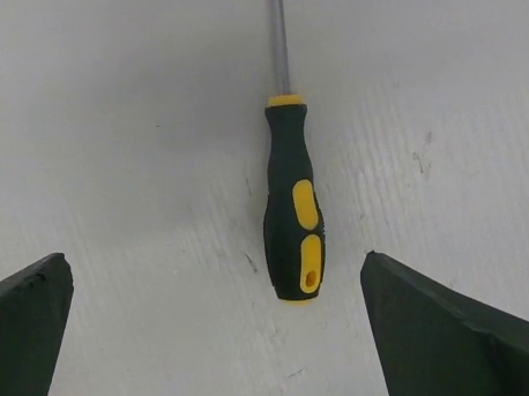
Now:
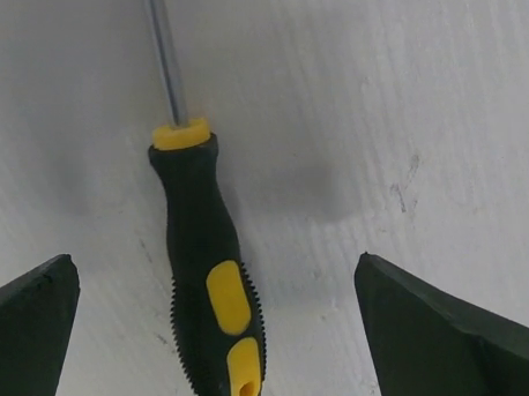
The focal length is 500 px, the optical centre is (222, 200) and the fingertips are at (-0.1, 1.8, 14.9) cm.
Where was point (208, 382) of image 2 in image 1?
[284, 264]
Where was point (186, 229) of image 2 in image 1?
[283, 155]
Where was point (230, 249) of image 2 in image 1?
[308, 173]
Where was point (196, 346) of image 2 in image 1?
[281, 237]
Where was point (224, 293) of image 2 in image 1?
[303, 200]
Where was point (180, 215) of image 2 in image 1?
[281, 146]
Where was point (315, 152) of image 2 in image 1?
[364, 125]
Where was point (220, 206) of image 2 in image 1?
[303, 146]
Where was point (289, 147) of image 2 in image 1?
[348, 121]
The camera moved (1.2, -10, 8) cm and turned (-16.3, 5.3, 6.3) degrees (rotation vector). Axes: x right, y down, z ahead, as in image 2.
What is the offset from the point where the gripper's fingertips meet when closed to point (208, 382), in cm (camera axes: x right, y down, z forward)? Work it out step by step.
In image 1: (284, 264)
Lens distortion: small
Corrected for the turn = (284, 264) rotated by (16.3, -5.3, -6.3) degrees = (236, 116)
Parallax in y = 116 - 382 = -266 px
Pixels from centre = 116 - 200 = -84 px
Depth = (focal length * move down - pixels from centre * move ahead) / parallax = (500 * (-10) - (-84) * 8) / (-266) = (-5000 - (-672)) / (-266) = -4328 / (-266) = 16.3 cm
Right of the camera = (x - centre x) * depth / focal length = (208 - 222) * 16.3 / 500 = -0.5 cm
Down from the camera = (y - centre y) * depth / focal length = (382 - 200) * 16.3 / 500 = 5.9 cm
Offset = (right, down, depth) - fingertips = (-0.5, 5.9, 16.3) - (-0.1, 1.8, 14.9) = (-0.4, 4.1, 1.4) cm
Would the fingertips close on that exact spot? no
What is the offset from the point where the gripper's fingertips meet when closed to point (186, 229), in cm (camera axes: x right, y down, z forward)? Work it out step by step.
In image 1: (283, 155)
Lens distortion: small
Corrected for the turn = (283, 155) rotated by (16.3, -5.3, -6.3) degrees = (225, 0)
Parallax in y = 0 - 229 = -229 px
Pixels from centre = 0 - 200 = -200 px
Depth = (focal length * move down - pixels from centre * move ahead) / parallax = (500 * (-10) - (-200) * 8) / (-229) = (-5000 - (-1600)) / (-229) = -3400 / (-229) = 14.8 cm
Right of the camera = (x - centre x) * depth / focal length = (186 - 222) * 14.8 / 500 = -1.1 cm
Down from the camera = (y - centre y) * depth / focal length = (229 - 200) * 14.8 / 500 = 0.9 cm
Offset = (right, down, depth) - fingertips = (-1.1, 0.9, 14.8) - (-0.1, 1.8, 14.9) = (-1.0, -0.9, -0.1) cm
Would the fingertips close on that exact spot? maybe
